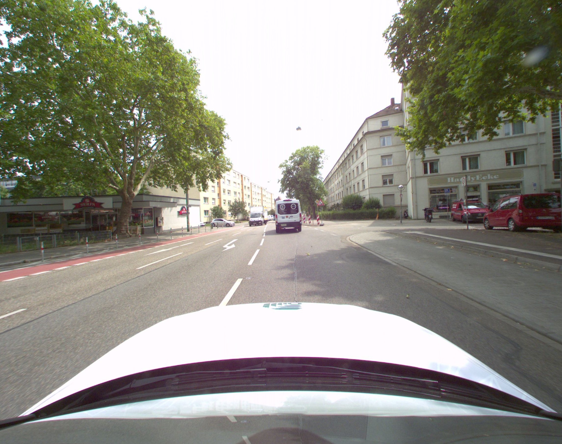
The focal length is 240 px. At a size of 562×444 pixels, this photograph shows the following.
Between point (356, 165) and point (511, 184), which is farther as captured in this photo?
point (356, 165)

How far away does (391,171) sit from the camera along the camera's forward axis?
36118mm

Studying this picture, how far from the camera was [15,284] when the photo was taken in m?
6.10

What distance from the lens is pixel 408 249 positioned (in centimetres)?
900

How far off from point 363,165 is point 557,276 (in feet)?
129

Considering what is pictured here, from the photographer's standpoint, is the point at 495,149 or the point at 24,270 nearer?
the point at 24,270

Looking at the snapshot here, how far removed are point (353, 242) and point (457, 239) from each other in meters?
4.09

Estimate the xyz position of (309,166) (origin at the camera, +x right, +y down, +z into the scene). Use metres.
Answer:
(6.29, -12.05, 51.82)

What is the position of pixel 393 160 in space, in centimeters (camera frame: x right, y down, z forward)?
(1706, -927, 3600)

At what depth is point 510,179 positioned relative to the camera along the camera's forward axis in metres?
23.6

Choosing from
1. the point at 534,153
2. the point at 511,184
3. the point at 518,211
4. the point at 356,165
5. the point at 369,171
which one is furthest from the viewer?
the point at 356,165

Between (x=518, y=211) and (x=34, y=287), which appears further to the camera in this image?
(x=518, y=211)

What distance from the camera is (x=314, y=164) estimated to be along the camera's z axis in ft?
178

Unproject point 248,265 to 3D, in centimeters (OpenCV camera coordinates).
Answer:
(-99, 126, 717)

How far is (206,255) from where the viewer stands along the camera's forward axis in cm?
920

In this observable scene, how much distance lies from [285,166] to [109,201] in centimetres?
3667

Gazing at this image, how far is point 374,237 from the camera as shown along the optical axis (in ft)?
42.1

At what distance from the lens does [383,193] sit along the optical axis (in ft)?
121

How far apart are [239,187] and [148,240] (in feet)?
179

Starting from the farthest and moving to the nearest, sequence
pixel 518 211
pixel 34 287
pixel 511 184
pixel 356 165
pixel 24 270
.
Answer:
pixel 356 165 → pixel 511 184 → pixel 518 211 → pixel 24 270 → pixel 34 287

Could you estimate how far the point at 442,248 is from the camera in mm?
8817

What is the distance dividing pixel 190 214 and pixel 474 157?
116 ft

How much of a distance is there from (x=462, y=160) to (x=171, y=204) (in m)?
32.2
